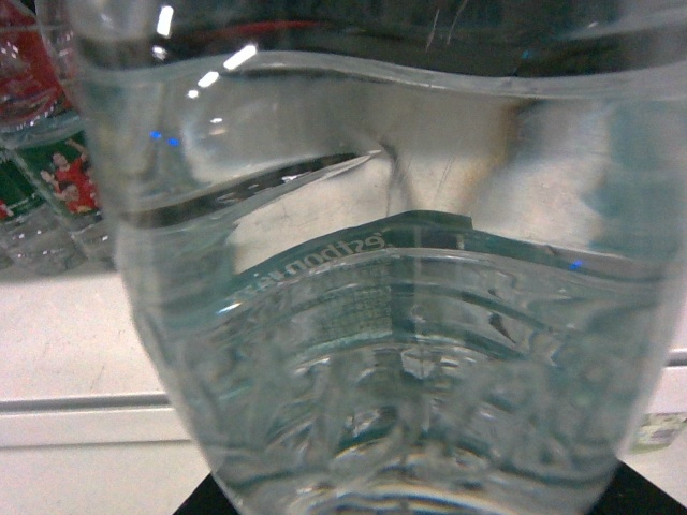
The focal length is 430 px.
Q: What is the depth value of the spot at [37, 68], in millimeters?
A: 248 millimeters
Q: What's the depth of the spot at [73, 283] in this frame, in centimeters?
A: 35.5 centimeters
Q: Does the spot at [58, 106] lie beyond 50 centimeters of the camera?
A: no
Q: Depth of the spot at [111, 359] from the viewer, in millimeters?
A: 296 millimeters
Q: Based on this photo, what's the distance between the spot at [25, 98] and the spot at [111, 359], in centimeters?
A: 17.3 centimeters
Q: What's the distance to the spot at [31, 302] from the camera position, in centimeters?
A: 34.6 centimeters
